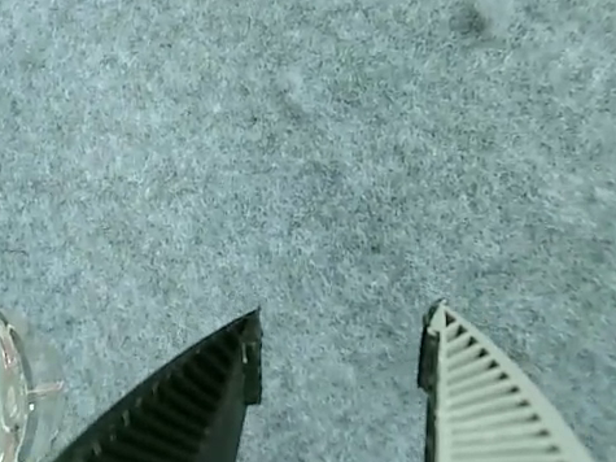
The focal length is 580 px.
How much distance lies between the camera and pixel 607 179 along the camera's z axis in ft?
0.539

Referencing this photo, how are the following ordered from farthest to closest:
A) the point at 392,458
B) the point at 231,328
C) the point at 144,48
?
1. the point at 144,48
2. the point at 392,458
3. the point at 231,328

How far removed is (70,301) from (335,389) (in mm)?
98

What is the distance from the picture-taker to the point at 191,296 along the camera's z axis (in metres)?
0.190

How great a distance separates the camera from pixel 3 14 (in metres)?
0.240

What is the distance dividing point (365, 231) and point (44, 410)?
0.115 m

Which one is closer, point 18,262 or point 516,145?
point 516,145

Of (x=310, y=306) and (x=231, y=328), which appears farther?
(x=310, y=306)

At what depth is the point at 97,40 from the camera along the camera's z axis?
8.80 inches

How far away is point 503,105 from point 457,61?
0.067 ft

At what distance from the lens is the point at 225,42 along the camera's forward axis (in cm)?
20.8

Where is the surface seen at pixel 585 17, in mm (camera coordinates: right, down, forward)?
(81, -63, 176)

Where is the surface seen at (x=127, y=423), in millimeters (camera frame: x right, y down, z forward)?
(-29, 31, 93)

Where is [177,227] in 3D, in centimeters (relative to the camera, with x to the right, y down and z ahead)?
(-4.4, -0.1, 19.7)

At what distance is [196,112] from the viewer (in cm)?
20.5

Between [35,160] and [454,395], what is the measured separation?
18.3 centimetres

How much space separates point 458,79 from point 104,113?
0.413 ft

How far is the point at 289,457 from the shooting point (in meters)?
0.170

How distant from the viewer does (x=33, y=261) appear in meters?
0.210

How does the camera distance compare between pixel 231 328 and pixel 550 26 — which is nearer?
pixel 231 328

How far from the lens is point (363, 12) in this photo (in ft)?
0.643

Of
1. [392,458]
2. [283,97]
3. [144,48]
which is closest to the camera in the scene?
[392,458]

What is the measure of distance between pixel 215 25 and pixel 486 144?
105 mm
